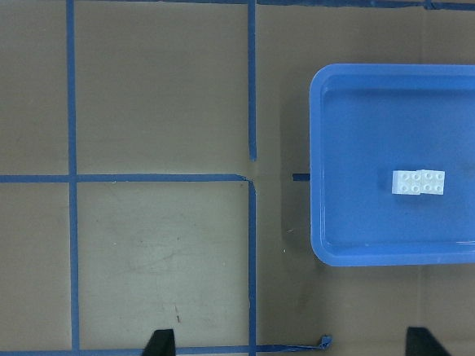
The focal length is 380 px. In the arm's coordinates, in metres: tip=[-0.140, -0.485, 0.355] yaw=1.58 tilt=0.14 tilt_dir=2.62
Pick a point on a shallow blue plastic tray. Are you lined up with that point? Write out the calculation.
Shallow blue plastic tray: at (383, 118)
Where the gripper would land: (256, 240)
Offset right in the picture ≈ 0.181 m
Offset up in the picture ≈ 0.166 m
Picture right, in the arm's axes = (cos(yaw), sin(yaw)) = (cos(1.58), sin(1.58)) = (-0.009, 1.000)
Picture up, in the arm's axes = (-sin(yaw), cos(yaw)) = (-1.000, -0.009)
Move = offset right · picture right + offset up · picture up = 0.181 · (-0.009, 1.000) + 0.166 · (-1.000, -0.009) = (-0.168, 0.180) m
New position = tip + move = (-0.140, -0.485) + (-0.168, 0.180) = (-0.308, -0.305) m
Length of the move = √((-0.168)² + 0.180²) = 0.246 m
Lined up (within 0.02 m)? 0.246 ≥ 0.02, so no
